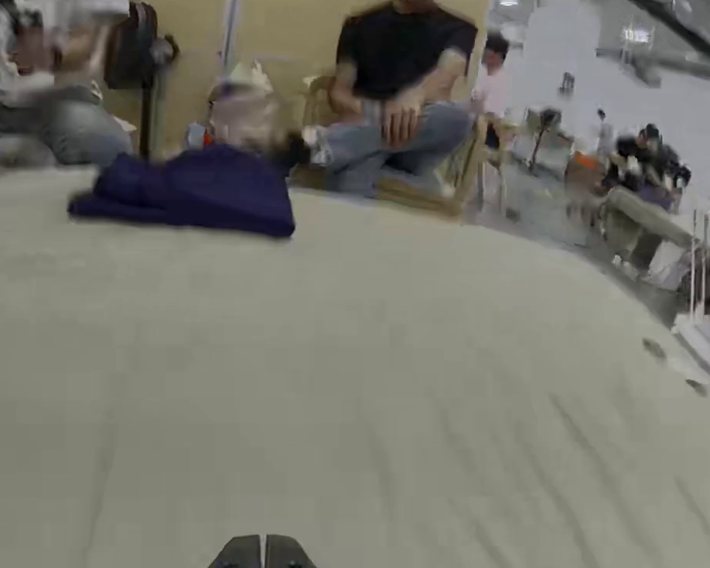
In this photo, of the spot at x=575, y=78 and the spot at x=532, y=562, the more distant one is the spot at x=575, y=78.
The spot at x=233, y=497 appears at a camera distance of 23.5 centimetres.
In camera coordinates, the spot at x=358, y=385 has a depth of 36.2 centimetres.
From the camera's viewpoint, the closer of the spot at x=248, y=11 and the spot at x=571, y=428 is the spot at x=571, y=428.
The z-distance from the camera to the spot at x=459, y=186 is 135.7 centimetres.
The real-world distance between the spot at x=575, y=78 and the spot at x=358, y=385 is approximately 843.8 centimetres.
